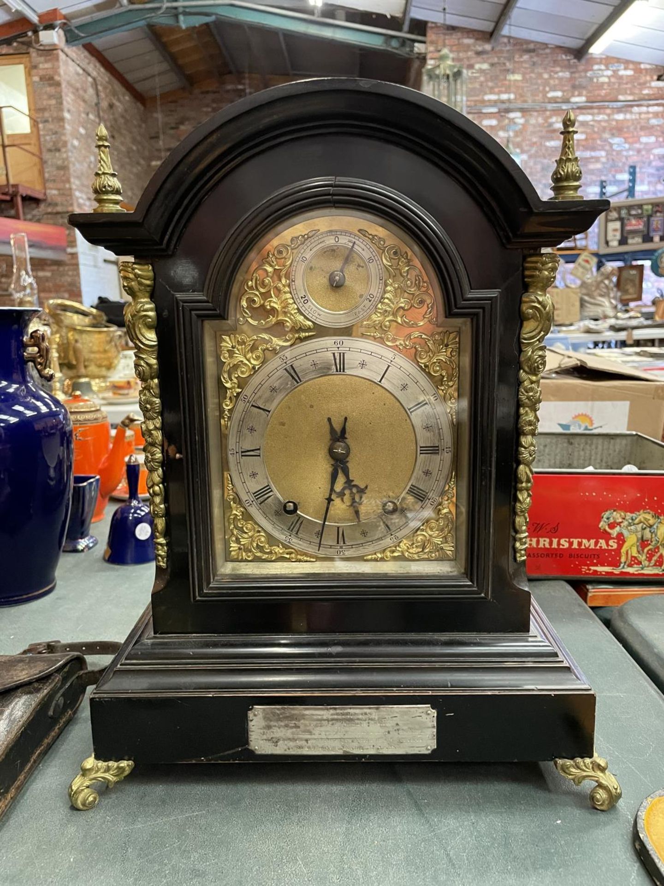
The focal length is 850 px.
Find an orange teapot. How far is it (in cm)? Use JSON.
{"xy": [99, 445], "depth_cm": 112.2}
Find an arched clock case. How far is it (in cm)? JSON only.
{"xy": [336, 441], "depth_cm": 59.1}
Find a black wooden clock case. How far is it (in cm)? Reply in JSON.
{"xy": [342, 617], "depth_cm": 59.3}
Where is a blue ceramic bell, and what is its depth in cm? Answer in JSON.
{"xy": [131, 525], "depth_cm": 91.2}
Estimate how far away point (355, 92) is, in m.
0.524
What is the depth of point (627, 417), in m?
1.035
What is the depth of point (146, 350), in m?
0.559
